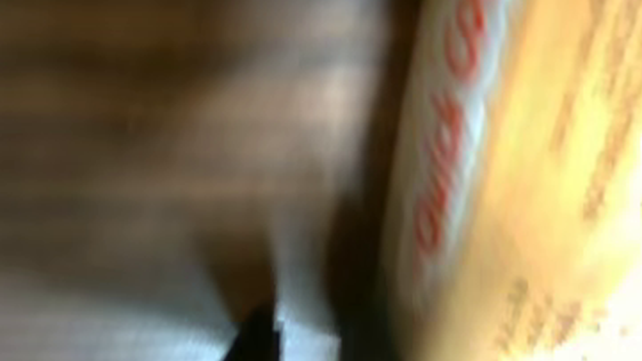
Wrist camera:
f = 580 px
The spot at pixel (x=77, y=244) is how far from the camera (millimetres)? Roughly 81 mm from the viewpoint.
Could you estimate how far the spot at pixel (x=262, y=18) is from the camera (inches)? Roughly 2.8 in from the viewpoint.
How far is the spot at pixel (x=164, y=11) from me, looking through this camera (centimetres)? That's 6.7 cm.
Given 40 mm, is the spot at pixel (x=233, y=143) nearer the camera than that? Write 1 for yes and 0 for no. 0
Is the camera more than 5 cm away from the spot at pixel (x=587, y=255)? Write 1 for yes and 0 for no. 1
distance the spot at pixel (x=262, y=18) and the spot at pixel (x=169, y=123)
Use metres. Around 0.018 m.
